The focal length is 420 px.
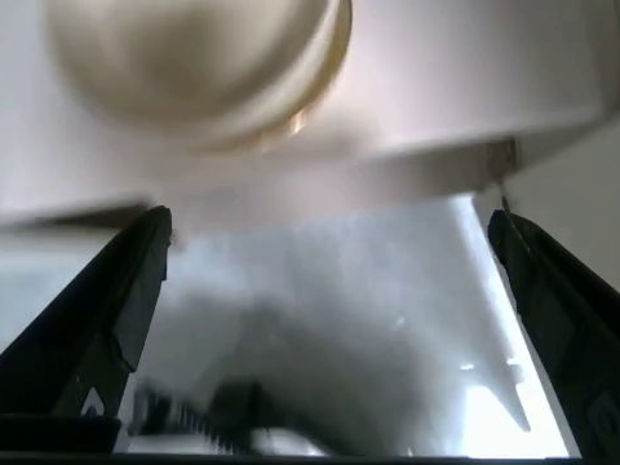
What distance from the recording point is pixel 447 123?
23.3 cm

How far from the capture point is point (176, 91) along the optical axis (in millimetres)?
226

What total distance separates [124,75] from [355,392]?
58.0 cm

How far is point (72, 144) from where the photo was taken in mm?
275

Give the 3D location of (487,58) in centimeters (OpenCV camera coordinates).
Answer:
(9.7, -9.5, 23.1)

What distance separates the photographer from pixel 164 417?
476mm

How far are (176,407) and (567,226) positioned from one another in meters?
0.430

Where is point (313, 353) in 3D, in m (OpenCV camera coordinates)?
(0.004, 0.191, 0.671)

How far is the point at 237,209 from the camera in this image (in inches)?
21.71

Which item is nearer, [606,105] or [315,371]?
[606,105]

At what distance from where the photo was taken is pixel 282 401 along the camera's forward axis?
679 millimetres

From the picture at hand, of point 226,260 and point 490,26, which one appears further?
point 226,260

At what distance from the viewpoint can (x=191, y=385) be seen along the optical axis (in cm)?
69.9

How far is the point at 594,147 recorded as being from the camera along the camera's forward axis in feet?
0.808

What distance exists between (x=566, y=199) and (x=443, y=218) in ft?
1.065

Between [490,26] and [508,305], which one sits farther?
[508,305]

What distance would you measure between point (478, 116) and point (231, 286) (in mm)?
523
